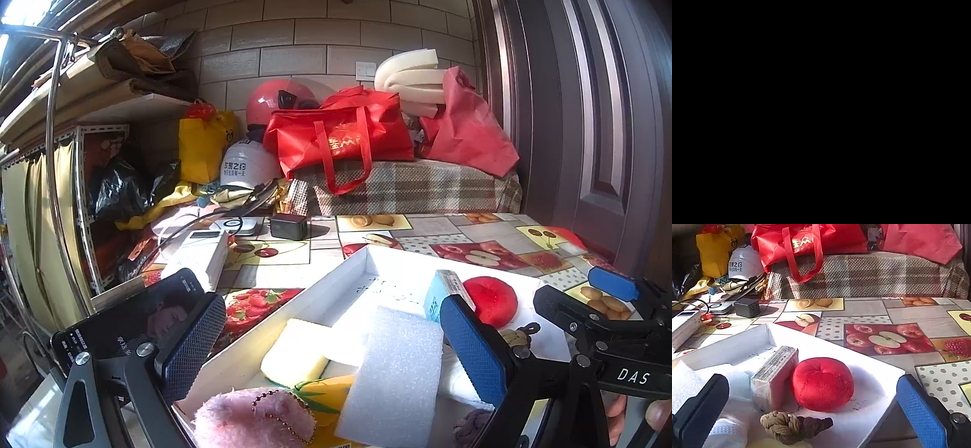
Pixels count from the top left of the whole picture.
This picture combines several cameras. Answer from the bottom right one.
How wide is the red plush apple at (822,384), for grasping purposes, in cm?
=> 6.4 centimeters.
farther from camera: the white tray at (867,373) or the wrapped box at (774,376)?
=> The white tray.
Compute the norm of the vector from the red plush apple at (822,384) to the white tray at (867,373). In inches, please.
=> 2.8 inches.
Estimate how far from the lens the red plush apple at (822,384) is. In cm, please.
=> 18.6 centimeters.
